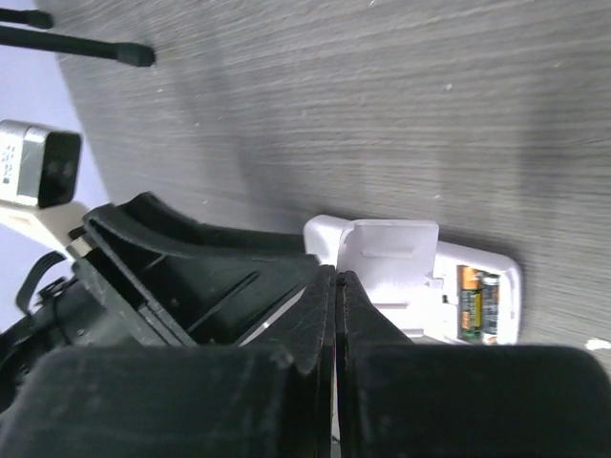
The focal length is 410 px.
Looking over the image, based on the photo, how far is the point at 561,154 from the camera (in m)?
0.15

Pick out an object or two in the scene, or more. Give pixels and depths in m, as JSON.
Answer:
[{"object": "white battery cover", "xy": [388, 252], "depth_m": 0.139}, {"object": "batteries", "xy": [476, 303], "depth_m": 0.195}]

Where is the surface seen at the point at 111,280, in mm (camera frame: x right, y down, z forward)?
(-105, 28, 235)

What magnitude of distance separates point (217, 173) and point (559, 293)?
0.884ft

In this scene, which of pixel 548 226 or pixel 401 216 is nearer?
pixel 548 226

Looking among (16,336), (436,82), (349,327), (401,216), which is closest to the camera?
(349,327)

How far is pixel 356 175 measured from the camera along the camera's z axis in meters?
0.24

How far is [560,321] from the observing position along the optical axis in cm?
17.8

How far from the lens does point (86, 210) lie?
0.27 meters

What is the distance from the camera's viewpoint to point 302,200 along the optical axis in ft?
0.93

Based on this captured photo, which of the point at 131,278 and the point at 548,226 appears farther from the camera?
the point at 131,278

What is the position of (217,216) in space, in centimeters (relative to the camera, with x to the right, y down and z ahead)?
(-7.9, -1.2, 38.3)

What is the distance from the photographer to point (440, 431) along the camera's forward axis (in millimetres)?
30

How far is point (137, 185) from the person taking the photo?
49.4 cm

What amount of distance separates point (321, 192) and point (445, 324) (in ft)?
0.37

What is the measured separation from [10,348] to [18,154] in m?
0.11

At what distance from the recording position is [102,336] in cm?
24.7

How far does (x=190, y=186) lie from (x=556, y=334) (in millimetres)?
323
